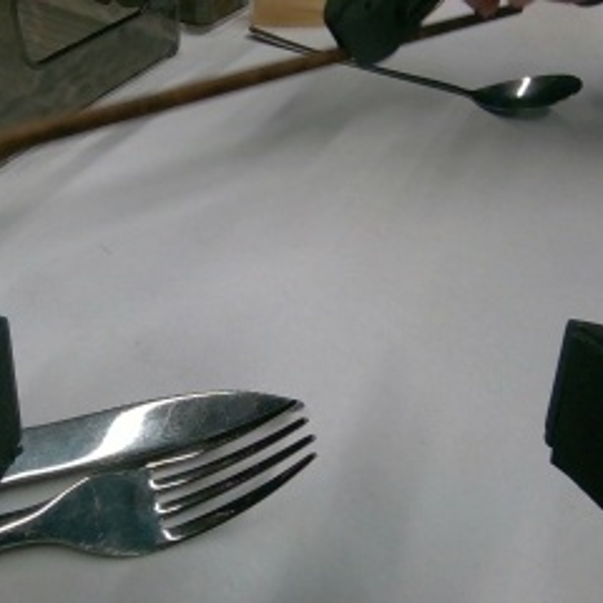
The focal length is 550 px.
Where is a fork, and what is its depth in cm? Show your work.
Pixel: (109, 516)
Endpoints: (120, 470), (143, 552)
Span in pixels = √((143 − 120)² + (552 − 470)²) = 85 px
Actual span ≈ 2.1 cm
Depth = focal length × actual span ÷ span in pixels = 550 × 2.1 ÷ 85 = 13.6 cm
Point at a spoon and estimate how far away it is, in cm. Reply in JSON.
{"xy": [516, 96], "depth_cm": 28.3}
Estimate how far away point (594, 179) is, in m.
0.253
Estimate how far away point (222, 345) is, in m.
0.175
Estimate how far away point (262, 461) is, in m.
0.148
